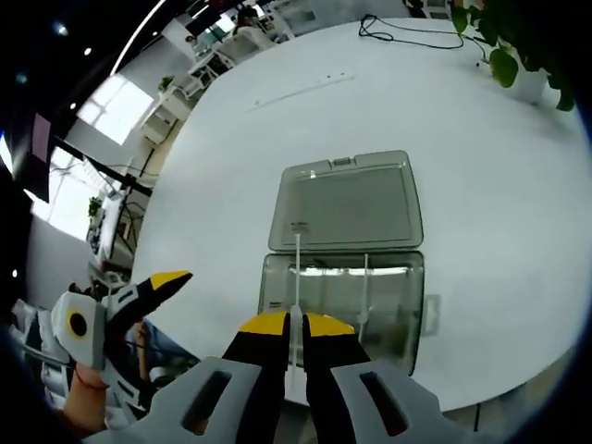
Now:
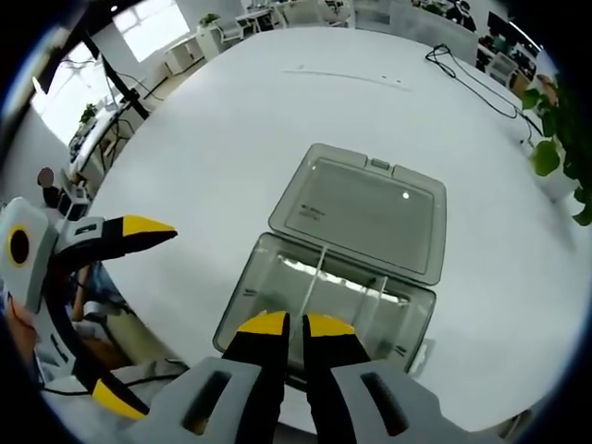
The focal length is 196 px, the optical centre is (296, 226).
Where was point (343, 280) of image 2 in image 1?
[346, 270]
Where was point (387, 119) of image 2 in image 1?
[341, 116]
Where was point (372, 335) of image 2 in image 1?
[386, 309]
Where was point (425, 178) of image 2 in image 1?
[384, 153]
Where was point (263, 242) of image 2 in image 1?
[270, 263]
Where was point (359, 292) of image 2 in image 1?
[363, 275]
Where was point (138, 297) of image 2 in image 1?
[194, 343]
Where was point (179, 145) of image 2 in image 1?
[187, 210]
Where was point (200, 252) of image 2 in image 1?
[232, 288]
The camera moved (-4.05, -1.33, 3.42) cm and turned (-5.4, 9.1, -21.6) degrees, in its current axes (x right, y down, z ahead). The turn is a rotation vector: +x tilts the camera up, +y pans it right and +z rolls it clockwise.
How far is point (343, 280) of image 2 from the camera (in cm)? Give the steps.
Match in image 1: (346, 270)
Lens distortion: small
Without the rotation = (346, 270) rotated by (5.4, -9.1, 21.6) degrees = (299, 260)
Shift in x = 299 − 343 = -44 px
Pixels from centre = 299 − 296 = 3 px
Depth = (focal length × move right − pixels from centre × move ahead) ÷ shift = (196 × (-4.05) − 3 × 3.42) ÷ (-44) = (-793.8 − 10.26) ÷ (-44) = -804.06 ÷ (-44) = 18.3 cm
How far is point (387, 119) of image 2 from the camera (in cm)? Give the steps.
Match in image 1: (341, 116)
Lens distortion: too large to triangulate
Depth ≈ 24.8 cm
